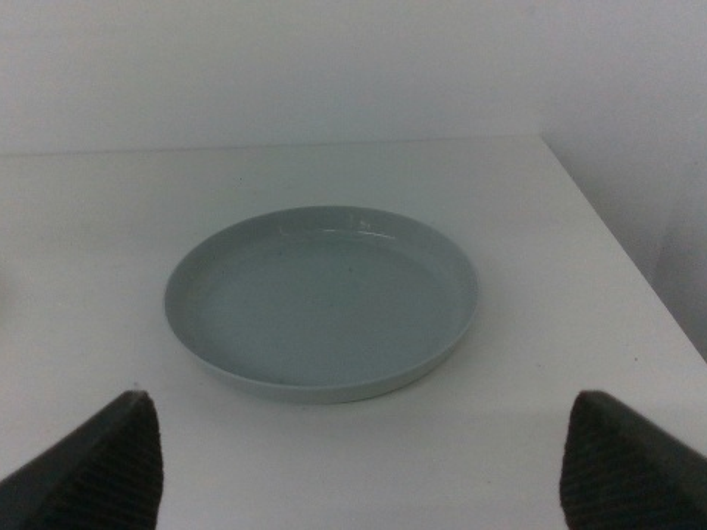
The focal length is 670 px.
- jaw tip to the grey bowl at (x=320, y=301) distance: 287 mm
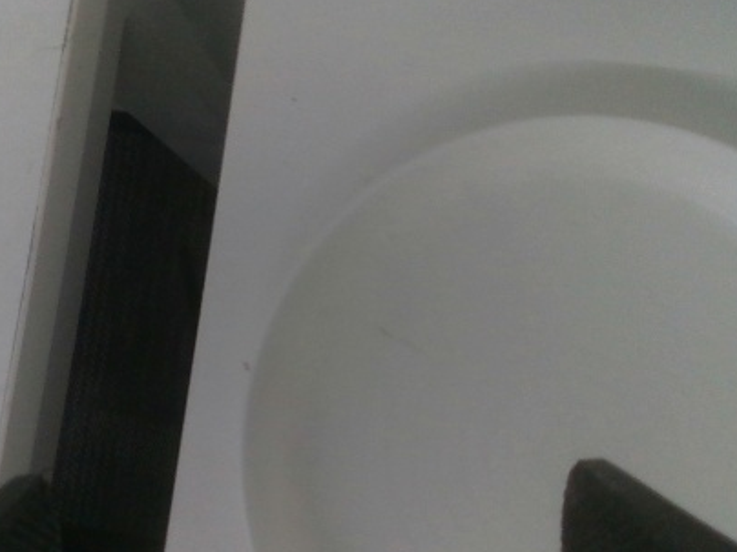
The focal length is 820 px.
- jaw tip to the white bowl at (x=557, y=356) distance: 148 mm
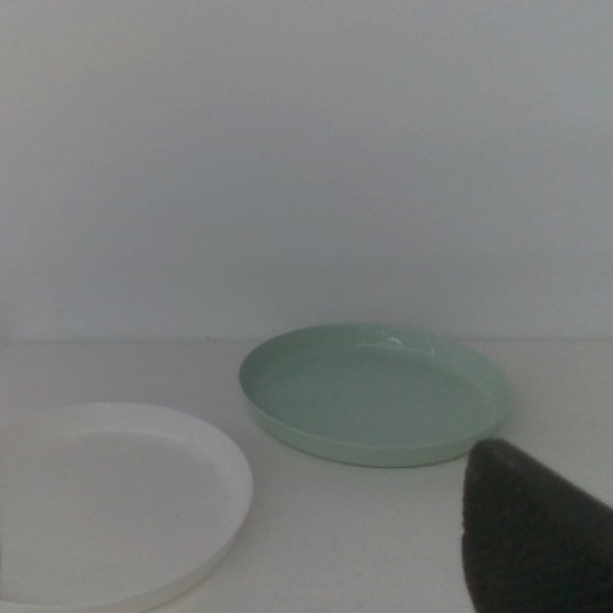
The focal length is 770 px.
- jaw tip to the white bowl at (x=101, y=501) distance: 367 mm
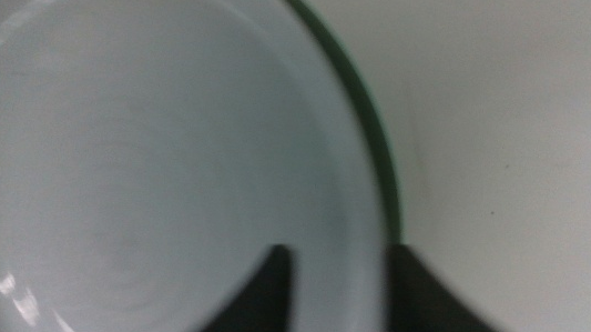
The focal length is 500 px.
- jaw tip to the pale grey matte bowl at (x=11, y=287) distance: 140 mm
